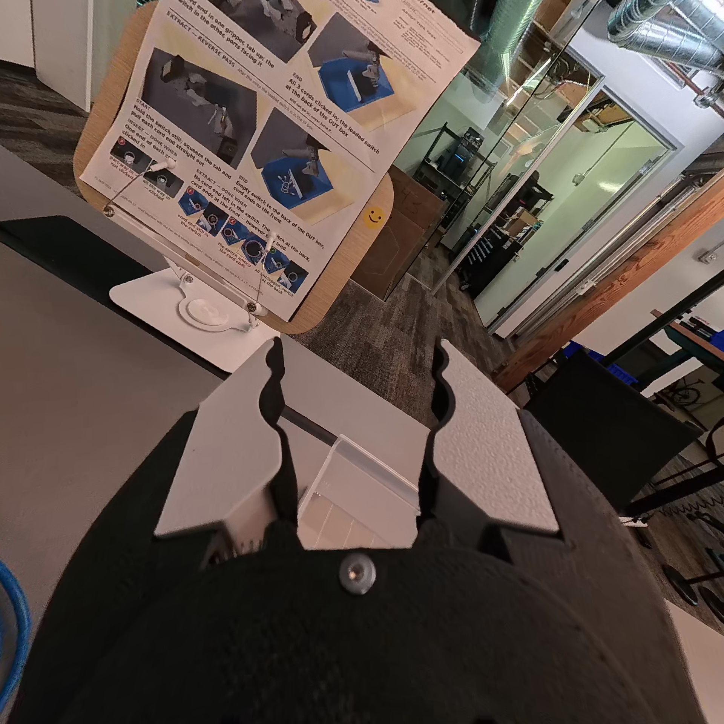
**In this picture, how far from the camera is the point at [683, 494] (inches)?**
about 84.8 in

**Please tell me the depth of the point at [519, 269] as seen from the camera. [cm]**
about 416.2 cm

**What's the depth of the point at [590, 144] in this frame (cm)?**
about 452.4 cm

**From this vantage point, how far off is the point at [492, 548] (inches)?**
about 2.4 in

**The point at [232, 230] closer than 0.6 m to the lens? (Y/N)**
Y

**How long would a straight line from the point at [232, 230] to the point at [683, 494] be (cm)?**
about 321.6 cm

